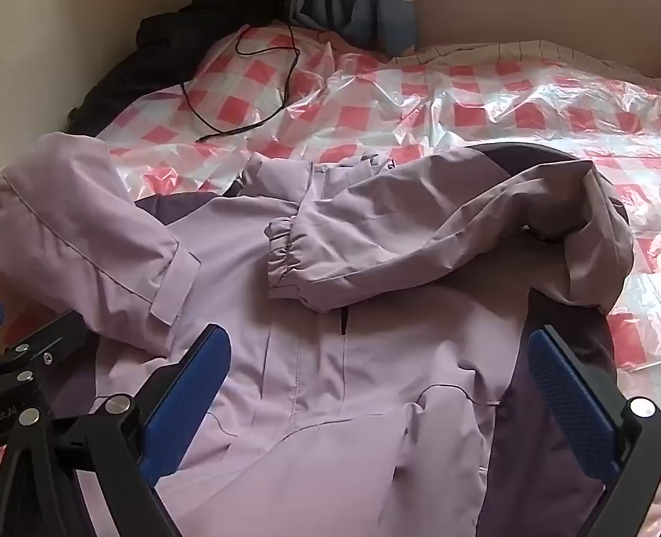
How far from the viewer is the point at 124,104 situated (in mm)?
736

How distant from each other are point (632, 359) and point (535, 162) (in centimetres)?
26.0

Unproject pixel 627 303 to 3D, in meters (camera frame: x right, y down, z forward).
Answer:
(0.318, 0.050, 0.305)

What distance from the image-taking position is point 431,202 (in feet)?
1.44

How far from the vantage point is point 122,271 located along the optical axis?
0.34m

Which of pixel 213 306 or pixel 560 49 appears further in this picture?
pixel 560 49

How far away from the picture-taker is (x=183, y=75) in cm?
76.1

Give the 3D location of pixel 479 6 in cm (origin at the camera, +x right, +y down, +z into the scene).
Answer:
(42.6, -76.6, 81.9)

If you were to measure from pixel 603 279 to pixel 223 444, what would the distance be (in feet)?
1.20

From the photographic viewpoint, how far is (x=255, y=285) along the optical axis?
0.43m

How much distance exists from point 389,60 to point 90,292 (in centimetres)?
90.7

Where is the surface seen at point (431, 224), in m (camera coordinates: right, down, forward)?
(0.122, -0.053, 0.433)

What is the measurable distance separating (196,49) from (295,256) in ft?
2.30

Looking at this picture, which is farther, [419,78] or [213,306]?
[419,78]

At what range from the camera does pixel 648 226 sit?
360 mm

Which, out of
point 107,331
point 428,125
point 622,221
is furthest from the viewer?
point 428,125

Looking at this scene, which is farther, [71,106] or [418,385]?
[71,106]

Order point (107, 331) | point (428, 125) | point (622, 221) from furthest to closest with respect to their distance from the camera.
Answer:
point (428, 125) → point (107, 331) → point (622, 221)

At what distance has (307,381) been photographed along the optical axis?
1.097 ft

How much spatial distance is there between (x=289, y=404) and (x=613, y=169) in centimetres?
60.1

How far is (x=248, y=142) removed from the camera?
0.65 meters

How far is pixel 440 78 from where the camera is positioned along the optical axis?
77.5 centimetres

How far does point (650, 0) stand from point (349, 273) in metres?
1.29
